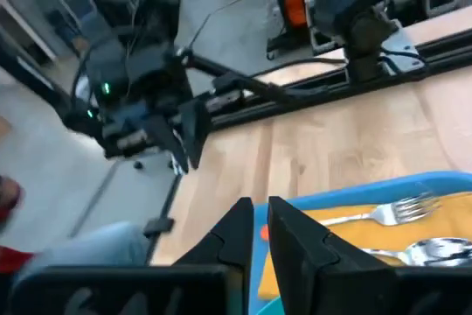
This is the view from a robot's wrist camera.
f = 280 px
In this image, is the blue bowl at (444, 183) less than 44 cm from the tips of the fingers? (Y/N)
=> Y.
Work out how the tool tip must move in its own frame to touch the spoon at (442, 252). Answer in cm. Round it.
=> Right 18 cm, then down 11 cm, then forward 11 cm.
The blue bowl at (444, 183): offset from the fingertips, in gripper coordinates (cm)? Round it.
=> Right 22 cm, then down 8 cm, then forward 18 cm.
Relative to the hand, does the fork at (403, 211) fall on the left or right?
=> Right.
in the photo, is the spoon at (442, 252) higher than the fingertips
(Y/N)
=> N.
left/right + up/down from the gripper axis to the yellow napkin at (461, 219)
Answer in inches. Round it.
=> Right 8 in, then down 4 in.
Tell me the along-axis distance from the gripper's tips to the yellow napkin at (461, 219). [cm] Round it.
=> About 14 cm.
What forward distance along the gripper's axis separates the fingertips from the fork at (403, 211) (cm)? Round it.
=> About 17 cm.
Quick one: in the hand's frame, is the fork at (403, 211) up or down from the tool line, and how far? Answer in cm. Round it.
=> Down 10 cm.
